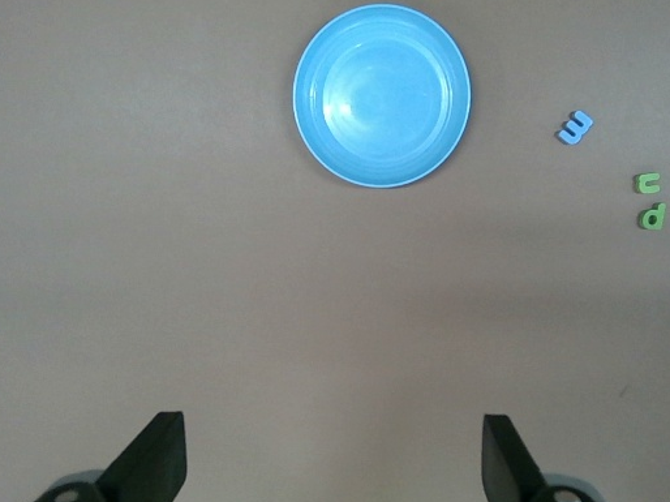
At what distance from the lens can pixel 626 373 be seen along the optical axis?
625 mm

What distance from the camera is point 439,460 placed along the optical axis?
0.665 m

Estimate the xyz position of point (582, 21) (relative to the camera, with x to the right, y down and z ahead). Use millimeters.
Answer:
(281, -261, 555)

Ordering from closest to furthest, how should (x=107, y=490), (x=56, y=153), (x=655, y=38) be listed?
(x=107, y=490) → (x=655, y=38) → (x=56, y=153)

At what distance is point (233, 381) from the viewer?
666 mm

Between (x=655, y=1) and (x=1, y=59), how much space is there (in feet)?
2.485

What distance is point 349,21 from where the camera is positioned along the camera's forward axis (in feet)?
1.838

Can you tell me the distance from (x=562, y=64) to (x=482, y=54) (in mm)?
93

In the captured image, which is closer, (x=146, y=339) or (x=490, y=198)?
(x=490, y=198)

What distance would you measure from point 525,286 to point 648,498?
34.8cm

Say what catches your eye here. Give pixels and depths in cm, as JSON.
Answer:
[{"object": "blue plate", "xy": [383, 97], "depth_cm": 58.3}]

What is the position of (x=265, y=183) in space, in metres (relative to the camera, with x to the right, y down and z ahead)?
(-0.083, -0.082, 0.617)

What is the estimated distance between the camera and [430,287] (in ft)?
2.048

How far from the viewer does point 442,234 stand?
61.1 cm

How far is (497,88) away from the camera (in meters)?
0.575

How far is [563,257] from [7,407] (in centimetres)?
75.2

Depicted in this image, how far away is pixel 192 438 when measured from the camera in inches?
26.99

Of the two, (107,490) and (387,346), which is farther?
(387,346)
